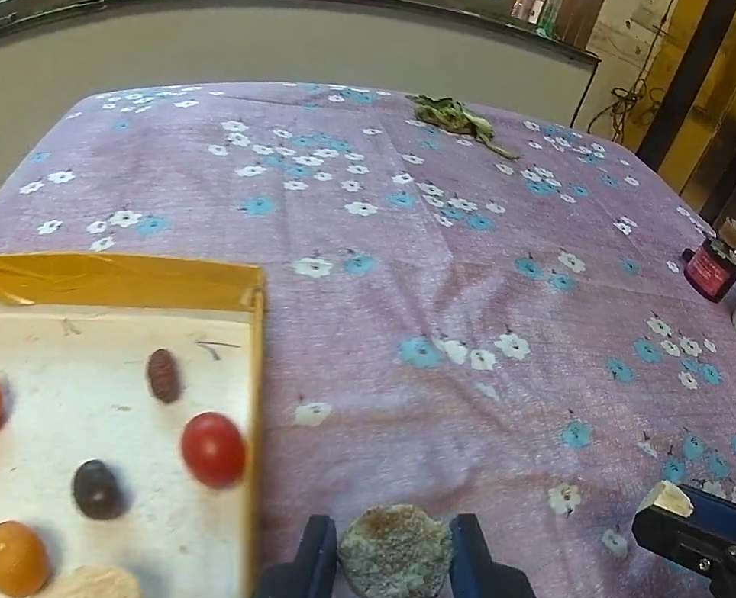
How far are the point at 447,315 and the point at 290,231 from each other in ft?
0.442

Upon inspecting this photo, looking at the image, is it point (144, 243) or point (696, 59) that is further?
point (696, 59)

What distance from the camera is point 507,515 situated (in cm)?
20.4

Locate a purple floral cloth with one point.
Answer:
(473,307)

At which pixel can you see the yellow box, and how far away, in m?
(91,274), 0.236 m

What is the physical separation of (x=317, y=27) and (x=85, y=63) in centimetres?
61.5

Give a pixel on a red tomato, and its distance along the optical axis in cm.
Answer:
(213, 450), 18.0 cm

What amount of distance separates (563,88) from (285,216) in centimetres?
135.1

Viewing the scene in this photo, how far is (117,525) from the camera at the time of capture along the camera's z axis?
0.166m

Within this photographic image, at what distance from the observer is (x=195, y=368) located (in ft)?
0.782

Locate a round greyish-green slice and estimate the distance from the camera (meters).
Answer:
(395, 557), 0.100 meters

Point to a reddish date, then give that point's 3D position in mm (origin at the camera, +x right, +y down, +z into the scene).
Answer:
(163, 375), at (-101, 34, 214)

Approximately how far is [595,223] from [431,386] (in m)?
0.336

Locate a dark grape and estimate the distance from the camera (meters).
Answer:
(97, 489), 0.160 meters

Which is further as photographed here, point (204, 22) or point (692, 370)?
point (204, 22)

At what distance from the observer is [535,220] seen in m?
0.440

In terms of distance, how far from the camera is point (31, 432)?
0.187 m

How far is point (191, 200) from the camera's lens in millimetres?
363

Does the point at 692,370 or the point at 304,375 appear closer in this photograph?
the point at 304,375

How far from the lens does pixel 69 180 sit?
0.371 metres

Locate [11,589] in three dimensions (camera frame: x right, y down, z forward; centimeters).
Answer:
(-14.4, 10.1, 11.7)

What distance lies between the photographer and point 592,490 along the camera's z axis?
221mm

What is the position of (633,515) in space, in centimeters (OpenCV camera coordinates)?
(15.1, 11.4, 21.2)
